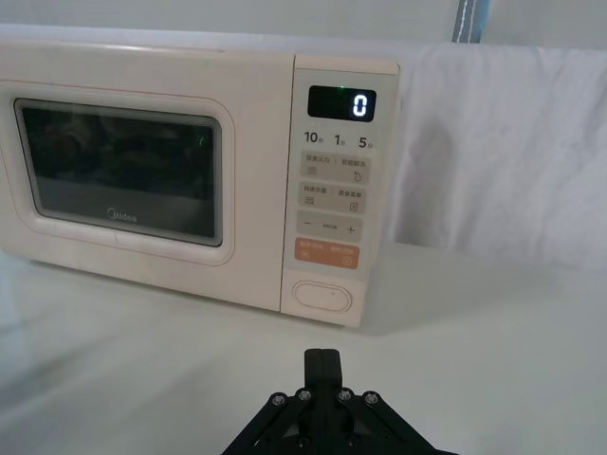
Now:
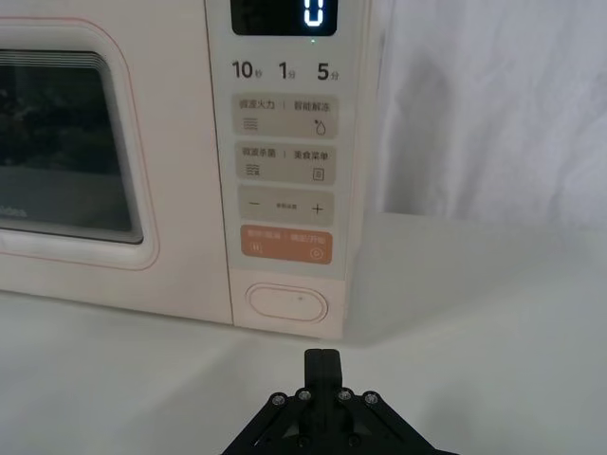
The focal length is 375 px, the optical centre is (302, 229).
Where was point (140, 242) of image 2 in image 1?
[219, 245]
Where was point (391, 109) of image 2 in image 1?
[404, 158]
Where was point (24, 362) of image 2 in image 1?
[129, 325]
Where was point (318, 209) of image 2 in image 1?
[351, 229]
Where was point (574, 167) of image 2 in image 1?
[555, 215]
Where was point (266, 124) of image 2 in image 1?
[322, 172]
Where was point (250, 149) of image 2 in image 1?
[309, 187]
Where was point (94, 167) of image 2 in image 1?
[196, 190]
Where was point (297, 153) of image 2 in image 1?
[340, 191]
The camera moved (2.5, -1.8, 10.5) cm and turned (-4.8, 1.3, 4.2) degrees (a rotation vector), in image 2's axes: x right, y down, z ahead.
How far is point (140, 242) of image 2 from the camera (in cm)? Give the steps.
Same point in image 1: (219, 245)
Lens distortion: small
With the camera's turn undone = (219, 245) rotated by (4.8, -1.3, -4.2) degrees = (210, 220)
Disparity in x = 210 - 140 = 70 px
Pixels from centre = 210 - 302 = -92 px
Depth = (focal length × move right - pixels from centre × move ahead) / disparity = (375 × 2.5 - (-92) × 10.5) / 70 = (937.5 - (-966)) / 70 = 1903.5 / 70 = 27.2 cm
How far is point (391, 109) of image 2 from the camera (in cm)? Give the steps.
Same point in image 1: (404, 158)
Lens distortion: small
With the camera's turn undone = (404, 158) rotated by (4.8, -1.3, -4.2) degrees = (390, 118)
Disparity in y = 118 - 109 = 9 px, too small to triangulate
Depth ≈ 51.8 cm
